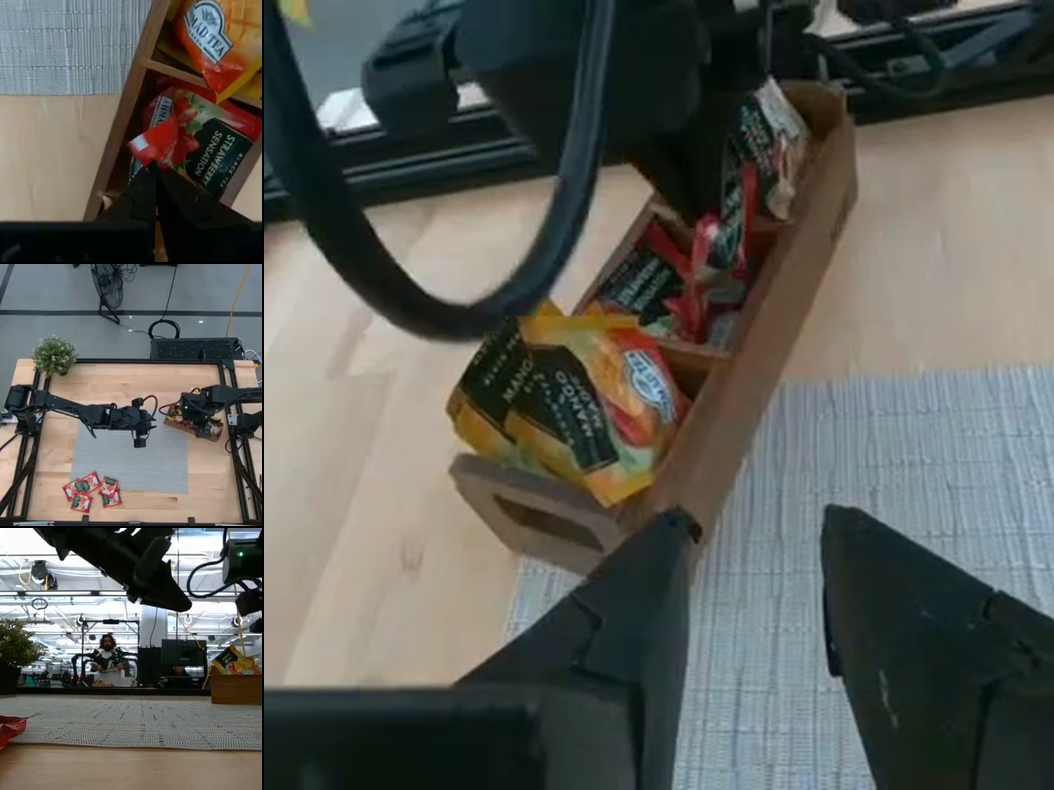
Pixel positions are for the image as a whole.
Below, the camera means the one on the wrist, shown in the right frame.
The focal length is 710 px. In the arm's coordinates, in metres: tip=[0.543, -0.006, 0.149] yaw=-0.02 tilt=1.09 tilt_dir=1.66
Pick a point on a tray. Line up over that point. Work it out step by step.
Tray: pixel (776, 264)
Where the gripper would land: (814, 777)
Offset right in the picture ≈ 0.010 m, ignoring height (the point only appears left of the landing spot because of the viewpoint)
Offset up in the picture ≈ 0.172 m
Picture right, in the arm's axes = (cos(yaw), sin(yaw)) = (cos(-0.02), sin(-0.02)) = (1.000, -0.020)
Picture up, in the arm's axes = (-sin(yaw), cos(yaw)) = (0.020, 1.000)
Move = offset right * picture right + offset up * picture up = 0.010 * (1.000, -0.020) + 0.172 * (0.020, 1.000) = (0.013, 0.172) m
New position = tip + move = (0.543, -0.006) + (0.013, 0.172) = (0.556, 0.166) m
Length of the move = sqrt(0.013^2 + 0.172^2) = 0.172 m
Lined up already (within 0.02 m)? 0.172 >= 0.02, so no
